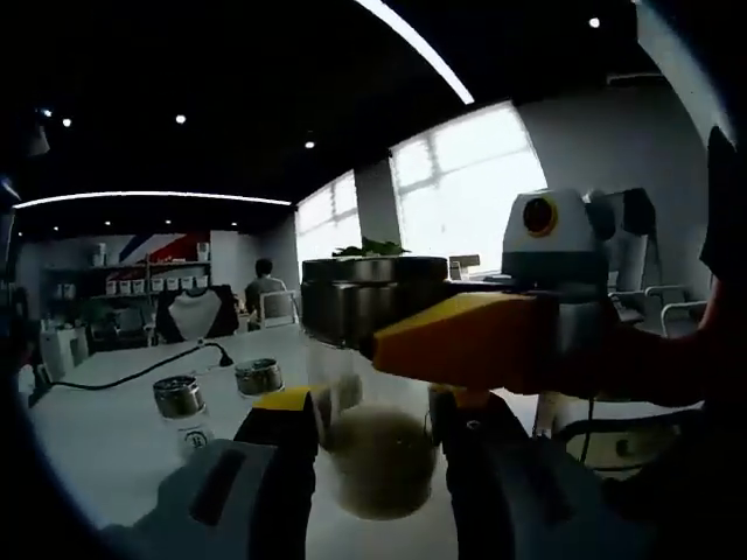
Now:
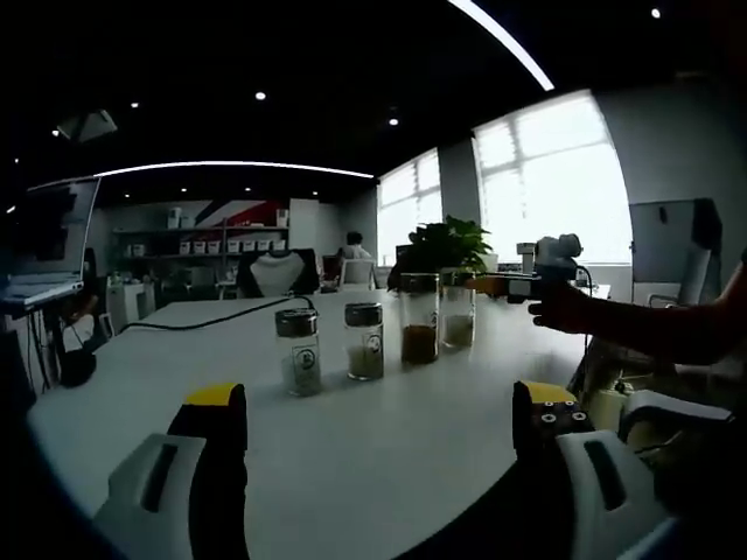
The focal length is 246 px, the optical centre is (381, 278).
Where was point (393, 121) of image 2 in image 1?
[310, 144]
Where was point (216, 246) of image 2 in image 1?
[141, 285]
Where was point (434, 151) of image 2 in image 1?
[351, 173]
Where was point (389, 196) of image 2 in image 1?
[307, 222]
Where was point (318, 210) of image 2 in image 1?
[237, 242]
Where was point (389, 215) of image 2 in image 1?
[307, 242]
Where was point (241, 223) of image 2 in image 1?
[163, 259]
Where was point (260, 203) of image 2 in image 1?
[181, 237]
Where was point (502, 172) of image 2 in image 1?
[420, 188]
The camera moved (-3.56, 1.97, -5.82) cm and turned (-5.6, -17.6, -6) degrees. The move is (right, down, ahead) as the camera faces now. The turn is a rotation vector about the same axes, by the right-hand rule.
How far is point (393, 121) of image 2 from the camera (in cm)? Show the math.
Same point in image 1: (310, 144)
Lens distortion: too large to triangulate
Depth by eye ≈ 240.7 cm
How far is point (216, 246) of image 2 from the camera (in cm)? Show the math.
Same point in image 1: (141, 285)
Lens distortion: too large to triangulate
Depth by eye ≈ 407.5 cm
